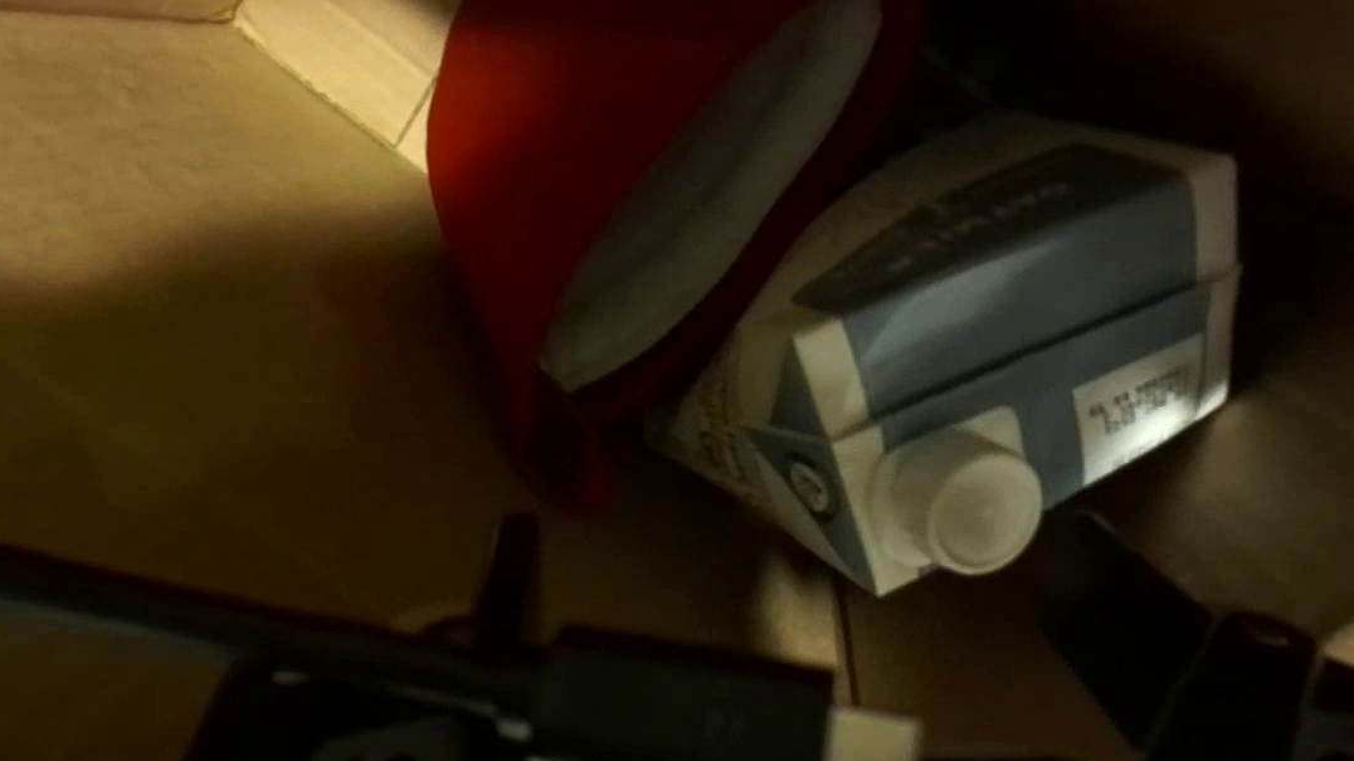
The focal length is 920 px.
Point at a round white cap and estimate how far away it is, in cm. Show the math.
Location: (955, 505)
Opposite edges: (945, 568), (968, 432)
Size in pixels = sqrt((968 - 945)**2 + (568 - 432)**2) = 138 px
Real size ~ 2.7 cm
Depth = focal length * real size / size in pixels = 920 * 2.7 / 138 = 18.0 cm
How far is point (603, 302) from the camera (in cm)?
26.7
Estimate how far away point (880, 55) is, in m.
0.235
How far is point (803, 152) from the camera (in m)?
0.247
